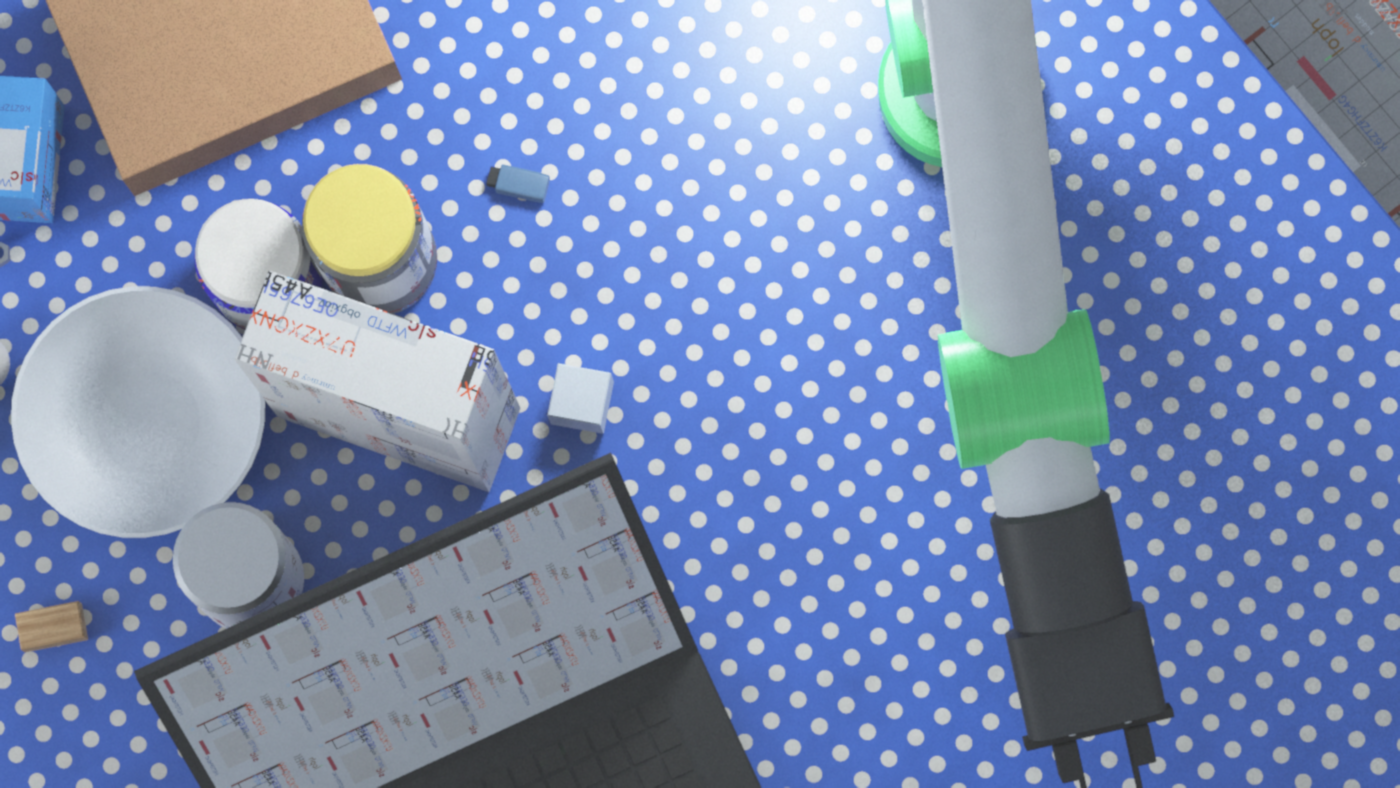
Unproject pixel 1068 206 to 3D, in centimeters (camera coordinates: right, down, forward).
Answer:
(25.1, -12.7, 330.2)

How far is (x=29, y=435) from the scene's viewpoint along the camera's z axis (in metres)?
3.267

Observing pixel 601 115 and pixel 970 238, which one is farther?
pixel 601 115

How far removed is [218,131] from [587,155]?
0.252m

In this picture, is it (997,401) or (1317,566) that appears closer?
(997,401)

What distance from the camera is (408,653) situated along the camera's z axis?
10.351ft

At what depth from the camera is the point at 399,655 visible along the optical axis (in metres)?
3.153

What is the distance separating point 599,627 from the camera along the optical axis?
320.0 cm

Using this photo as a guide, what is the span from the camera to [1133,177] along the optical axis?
3.303m

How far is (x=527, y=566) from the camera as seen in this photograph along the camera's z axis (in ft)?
10.293

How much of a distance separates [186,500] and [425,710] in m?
0.227

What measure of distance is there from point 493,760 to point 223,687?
216 millimetres

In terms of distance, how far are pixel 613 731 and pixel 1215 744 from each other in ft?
1.317

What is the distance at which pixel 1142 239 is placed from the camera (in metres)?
3.296

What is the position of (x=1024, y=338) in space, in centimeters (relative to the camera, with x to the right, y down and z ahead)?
(18.9, -3.2, 283.5)

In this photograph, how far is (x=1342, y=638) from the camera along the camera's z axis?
3.244 meters

